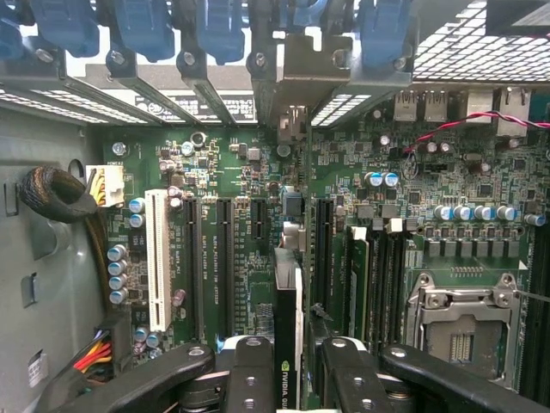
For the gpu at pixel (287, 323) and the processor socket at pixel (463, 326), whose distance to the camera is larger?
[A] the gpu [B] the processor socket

[B] the processor socket

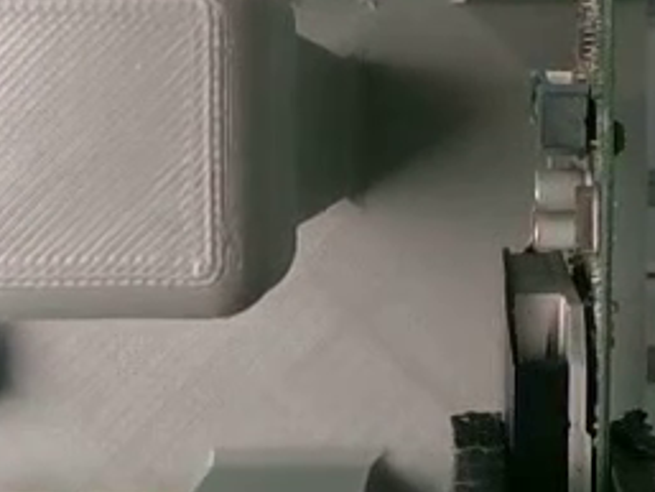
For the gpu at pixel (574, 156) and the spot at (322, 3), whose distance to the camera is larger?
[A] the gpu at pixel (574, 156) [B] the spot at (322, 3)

[B] the spot at (322, 3)

